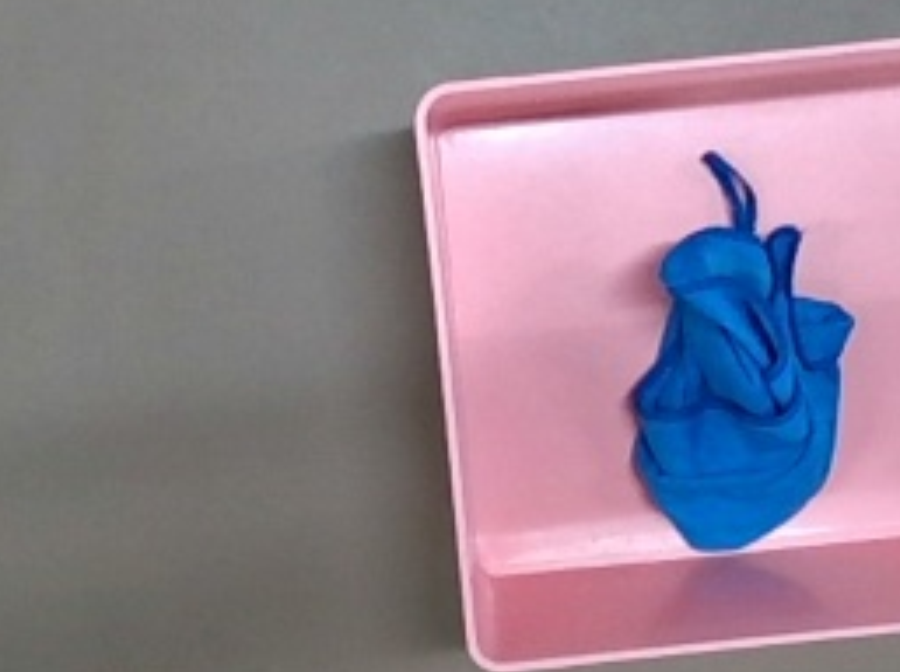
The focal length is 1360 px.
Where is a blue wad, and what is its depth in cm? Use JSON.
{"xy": [737, 404], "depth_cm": 58.4}
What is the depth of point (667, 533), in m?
0.638
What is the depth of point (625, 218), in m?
0.617
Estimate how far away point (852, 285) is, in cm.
61.9
